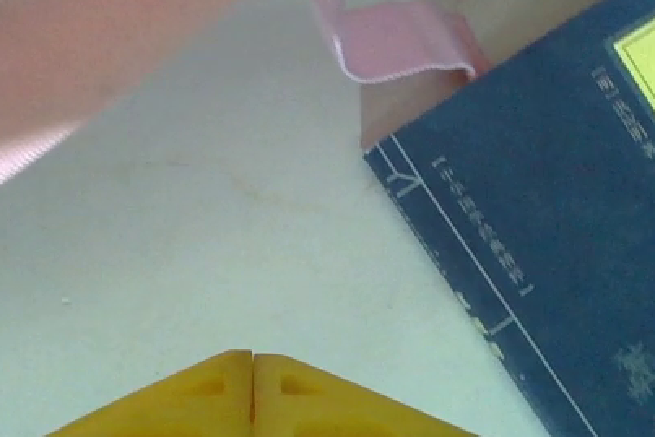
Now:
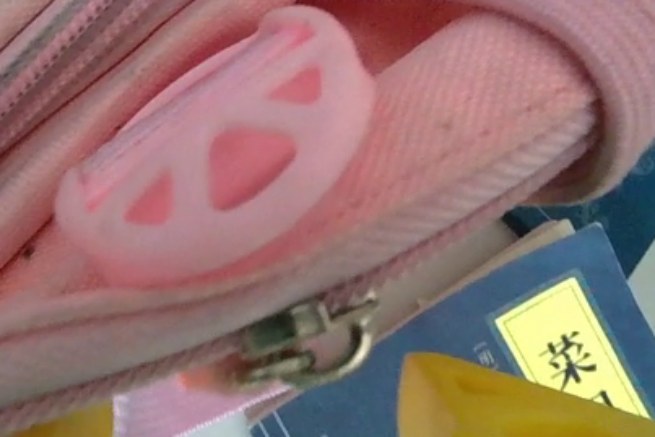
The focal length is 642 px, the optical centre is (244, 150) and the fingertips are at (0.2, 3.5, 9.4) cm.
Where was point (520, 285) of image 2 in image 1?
[641, 5]
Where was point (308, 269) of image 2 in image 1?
out of view
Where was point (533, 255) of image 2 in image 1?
out of view
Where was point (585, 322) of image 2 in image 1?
out of view
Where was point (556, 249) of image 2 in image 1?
out of view
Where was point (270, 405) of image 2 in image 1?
[386, 128]
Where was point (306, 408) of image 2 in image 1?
[423, 131]
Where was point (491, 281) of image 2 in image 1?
[609, 4]
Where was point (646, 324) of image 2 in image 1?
out of view
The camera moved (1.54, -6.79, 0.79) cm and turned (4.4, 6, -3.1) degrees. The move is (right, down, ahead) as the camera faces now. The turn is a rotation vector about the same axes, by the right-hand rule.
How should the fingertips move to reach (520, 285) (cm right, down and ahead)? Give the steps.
Match in image 1: (641, 5)
Lens distortion: small
Without the rotation = (641, 5) rotated by (-4.4, -6, 3.1) degrees = (555, 81)
Parallax in y = 81 − 285 = -204 px
Pixels from centre = 81 − 150 = -69 px
Depth = (focal length × move down − pixels from centre × move ahead) ÷ parallax = (642 × (-6.79) − (-69) × 0.79) ÷ (-204) = (-4359.18 − (-54.51)) ÷ (-204) = -4304.67 ÷ (-204) = 21.1 cm
Right of the camera = (x − centre x) × depth ÷ focal length = (520 − 244) × 21.1 ÷ 642 = 9.1 cm
Down from the camera = (y − centre y) × depth ÷ focal length = (285 − 150) × 21.1 ÷ 642 = 4.4 cm
Offset = (right, down, depth) − fingertips = (9.1, 4.4, 21.1) − (0.2, 3.5, 9.4) = (8.9, 0.9, 11.7) cm
Between the fingers? no
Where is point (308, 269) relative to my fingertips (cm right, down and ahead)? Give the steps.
Match in image 1: out of view, so can't triangulate
Estimated depth ≈ 6.0 cm
Right of the camera = (x − centre x) × depth ÷ focal length = (308 − 244) × 6.0 ÷ 642 = 0.6 cm
Down from the camera = (y − centre y) × depth ÷ focal length = (269 − 150) × 6.0 ÷ 642 = 1.1 cm
Offset = (right, down, depth) − fingertips = (0.6, 1.1, 6.0) − (0.2, 3.5, 9.4) = (0.4, -2.4, -3.4) cm
Between the fingers? no
